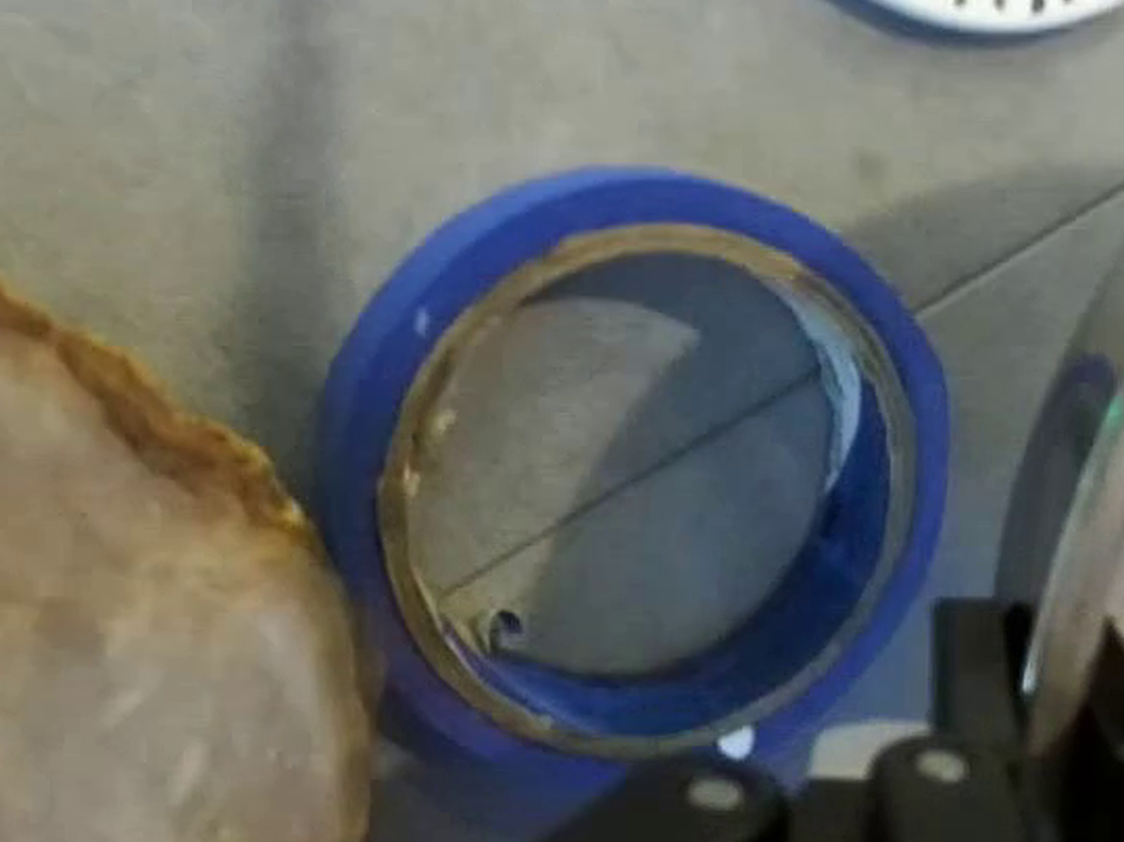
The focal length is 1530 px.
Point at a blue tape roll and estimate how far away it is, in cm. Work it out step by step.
Position in the image: (803, 647)
Edges: (320, 475), (943, 475)
Span in pixels = 943 - 320 = 623 px
Real span ≈ 9.7 cm
Depth = focal length * real span / span in pixels = 1530 * 9.7 / 623 = 23.8 cm
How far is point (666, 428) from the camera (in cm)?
25.1
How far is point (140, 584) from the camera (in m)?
0.194
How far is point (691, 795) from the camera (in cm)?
12.1
